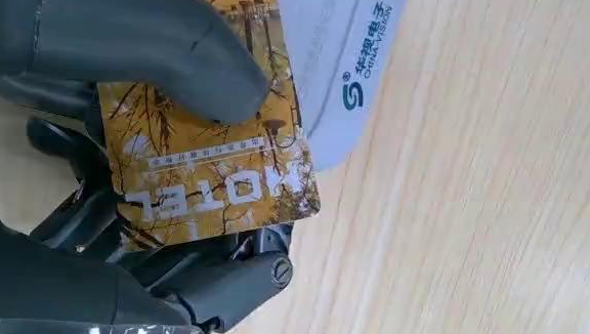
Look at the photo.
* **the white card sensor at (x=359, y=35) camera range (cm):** 13.9
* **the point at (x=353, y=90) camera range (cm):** 14.3
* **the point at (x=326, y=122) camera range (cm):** 14.3
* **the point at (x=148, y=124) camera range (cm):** 11.3
